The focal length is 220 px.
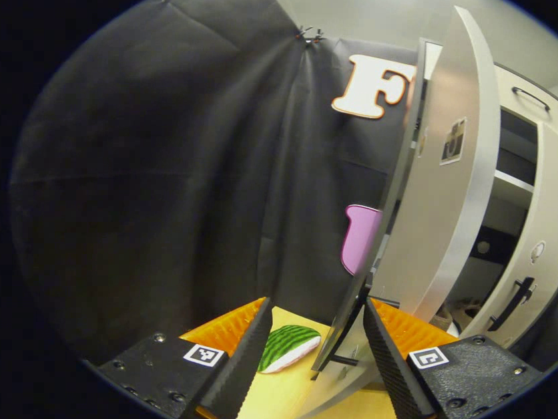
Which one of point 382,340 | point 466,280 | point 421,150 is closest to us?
point 382,340

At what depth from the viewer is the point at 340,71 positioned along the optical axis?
25.18 inches

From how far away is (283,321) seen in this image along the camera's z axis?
79.3 cm

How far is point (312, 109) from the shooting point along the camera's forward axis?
0.70 m

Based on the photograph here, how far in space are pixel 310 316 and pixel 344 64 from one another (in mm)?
1200

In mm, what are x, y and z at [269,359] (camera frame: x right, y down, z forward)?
(-53, 451, 442)

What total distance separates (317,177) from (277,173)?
5.50 inches

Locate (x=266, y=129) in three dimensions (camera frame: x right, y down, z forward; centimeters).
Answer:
(-4.8, -28.2, 63.2)

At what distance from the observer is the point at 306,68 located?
2.201 feet

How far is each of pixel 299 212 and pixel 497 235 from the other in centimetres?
71.3

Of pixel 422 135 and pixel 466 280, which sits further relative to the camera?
pixel 466 280

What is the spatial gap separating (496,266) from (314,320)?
778 mm

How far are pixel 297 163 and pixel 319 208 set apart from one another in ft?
0.65

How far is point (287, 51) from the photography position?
58.0cm

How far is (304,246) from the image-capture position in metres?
0.78

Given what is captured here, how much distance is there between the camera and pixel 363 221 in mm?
665

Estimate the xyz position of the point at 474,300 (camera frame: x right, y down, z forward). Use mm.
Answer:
(647, 372, 438)

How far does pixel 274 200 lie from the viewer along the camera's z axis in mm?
736

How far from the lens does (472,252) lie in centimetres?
45.4

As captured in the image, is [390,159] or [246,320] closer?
[246,320]

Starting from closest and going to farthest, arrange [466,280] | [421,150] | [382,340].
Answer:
[382,340] → [421,150] → [466,280]

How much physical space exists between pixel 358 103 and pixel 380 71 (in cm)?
19.0

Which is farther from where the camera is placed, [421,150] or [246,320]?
[421,150]
